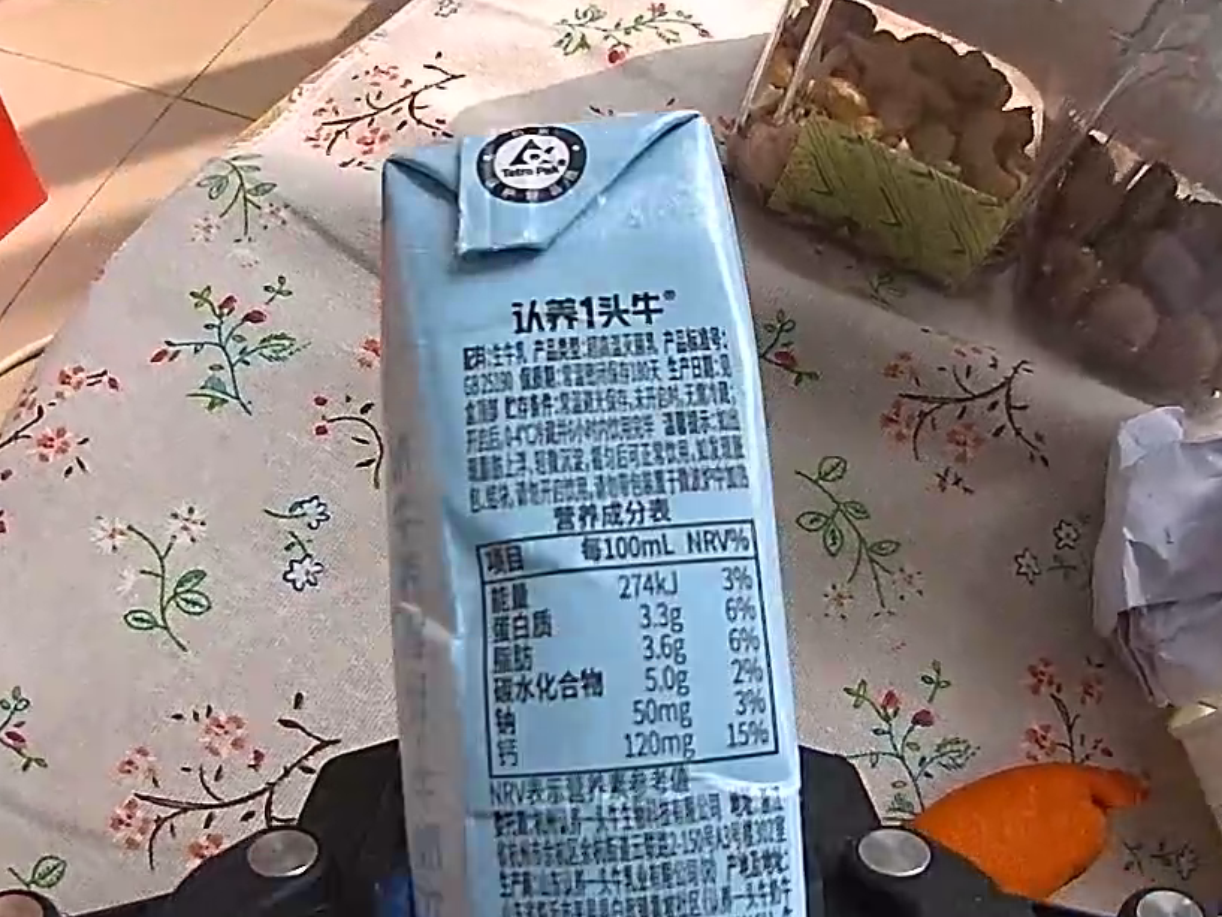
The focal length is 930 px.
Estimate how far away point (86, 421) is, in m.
0.21
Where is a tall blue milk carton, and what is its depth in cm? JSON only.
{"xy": [587, 575], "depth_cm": 7.4}
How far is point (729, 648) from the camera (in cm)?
7.3
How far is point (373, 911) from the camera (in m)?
0.07
